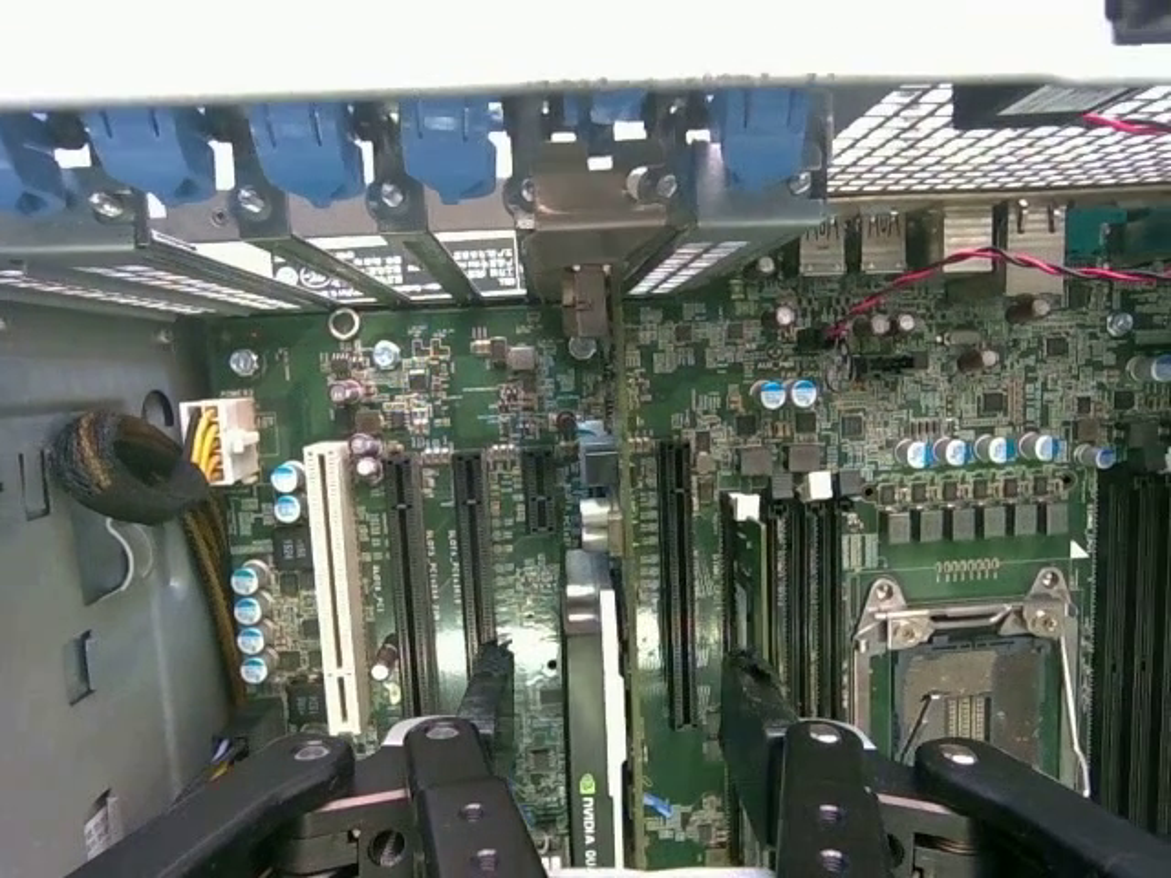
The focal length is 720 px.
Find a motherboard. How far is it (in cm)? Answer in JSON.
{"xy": [864, 502], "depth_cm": 22.7}
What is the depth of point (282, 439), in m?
0.215
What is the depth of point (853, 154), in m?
0.146
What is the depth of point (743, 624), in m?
0.214
